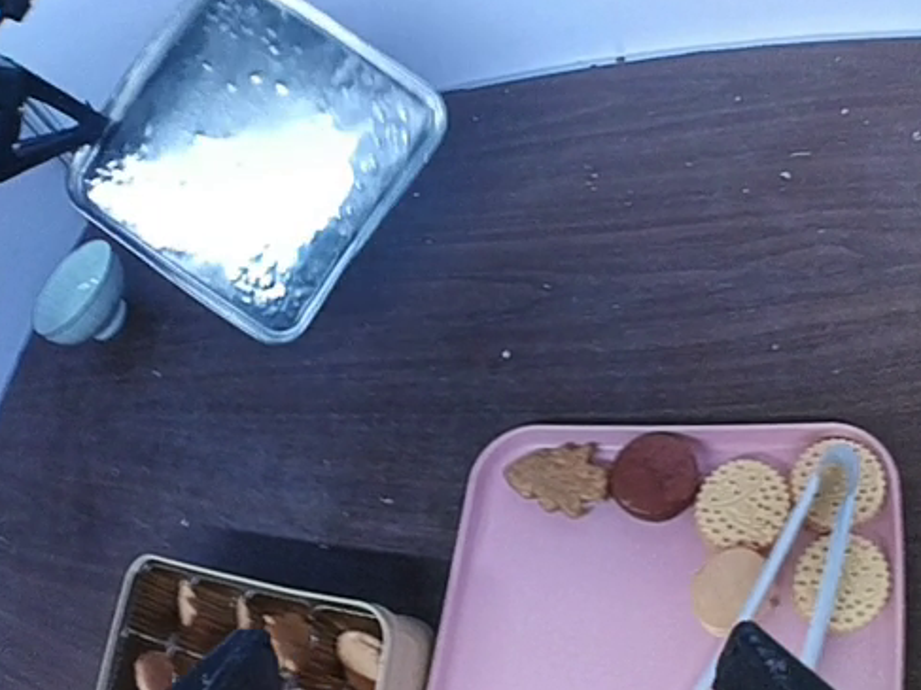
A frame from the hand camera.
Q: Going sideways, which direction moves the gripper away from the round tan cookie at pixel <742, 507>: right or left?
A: Left.
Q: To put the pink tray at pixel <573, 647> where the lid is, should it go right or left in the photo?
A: Left.
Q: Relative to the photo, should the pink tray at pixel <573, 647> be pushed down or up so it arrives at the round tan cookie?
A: Up.
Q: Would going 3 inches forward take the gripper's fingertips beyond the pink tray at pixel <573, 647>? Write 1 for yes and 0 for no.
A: 0
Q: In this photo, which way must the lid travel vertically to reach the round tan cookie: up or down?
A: Down.
